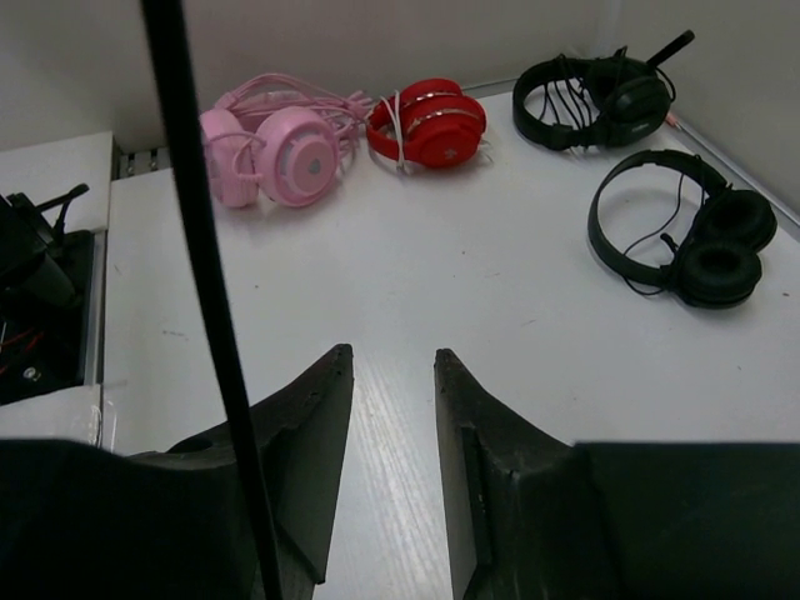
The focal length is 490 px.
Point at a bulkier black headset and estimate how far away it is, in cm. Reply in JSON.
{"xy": [713, 271], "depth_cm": 44.6}
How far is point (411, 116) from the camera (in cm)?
55.9
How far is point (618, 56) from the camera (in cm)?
62.3
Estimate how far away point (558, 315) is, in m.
0.463
